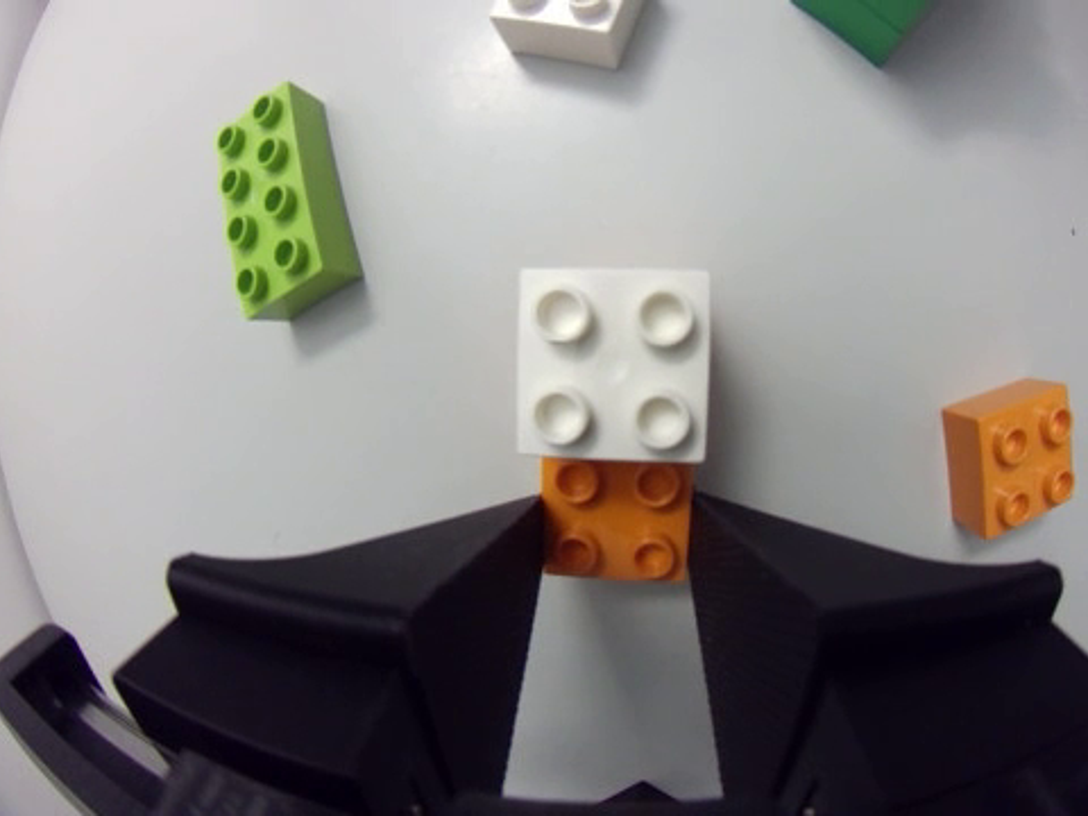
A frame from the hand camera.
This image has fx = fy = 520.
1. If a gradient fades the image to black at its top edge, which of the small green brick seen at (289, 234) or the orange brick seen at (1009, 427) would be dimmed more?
the small green brick
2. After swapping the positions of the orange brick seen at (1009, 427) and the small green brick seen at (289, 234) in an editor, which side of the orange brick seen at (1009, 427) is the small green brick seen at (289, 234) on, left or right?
right
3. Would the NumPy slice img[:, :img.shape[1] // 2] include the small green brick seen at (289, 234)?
yes
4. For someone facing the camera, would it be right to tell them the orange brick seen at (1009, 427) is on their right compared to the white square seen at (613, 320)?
no
